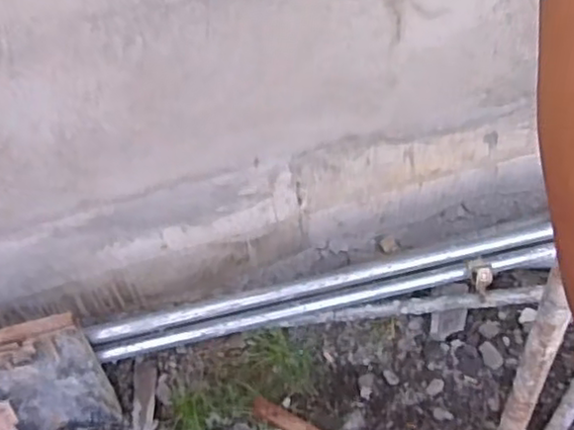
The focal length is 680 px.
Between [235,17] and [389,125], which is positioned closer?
[235,17]

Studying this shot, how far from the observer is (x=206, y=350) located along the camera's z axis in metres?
2.003

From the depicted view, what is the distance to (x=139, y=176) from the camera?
169.2cm

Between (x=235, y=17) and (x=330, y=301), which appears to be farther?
(x=330, y=301)

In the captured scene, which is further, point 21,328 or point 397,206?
point 397,206

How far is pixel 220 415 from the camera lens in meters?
1.836

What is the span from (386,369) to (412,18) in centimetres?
94.6

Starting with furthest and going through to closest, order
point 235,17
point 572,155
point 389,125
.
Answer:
1. point 389,125
2. point 235,17
3. point 572,155

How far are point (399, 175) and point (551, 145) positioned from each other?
1.684 m

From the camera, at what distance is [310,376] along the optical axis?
1900 mm

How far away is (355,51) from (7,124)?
0.775m

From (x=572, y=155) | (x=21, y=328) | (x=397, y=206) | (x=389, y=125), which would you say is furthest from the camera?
(x=397, y=206)

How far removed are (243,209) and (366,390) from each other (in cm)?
60.5

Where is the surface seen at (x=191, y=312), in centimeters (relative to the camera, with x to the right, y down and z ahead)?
(-24.9, 26.0, 179.9)

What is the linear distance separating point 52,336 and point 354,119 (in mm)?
904

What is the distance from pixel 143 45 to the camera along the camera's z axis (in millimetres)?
1436

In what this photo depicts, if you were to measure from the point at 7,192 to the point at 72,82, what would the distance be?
0.337 meters

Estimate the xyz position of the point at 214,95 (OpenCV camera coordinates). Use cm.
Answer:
(-16.3, -27.2, 157.9)

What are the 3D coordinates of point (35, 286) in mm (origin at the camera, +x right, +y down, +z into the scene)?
(-654, 188, 1817)

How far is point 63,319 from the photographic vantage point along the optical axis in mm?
1603

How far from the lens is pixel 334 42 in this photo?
1.554 meters

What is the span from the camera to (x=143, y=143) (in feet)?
5.334

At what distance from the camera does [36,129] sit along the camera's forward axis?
58.66 inches
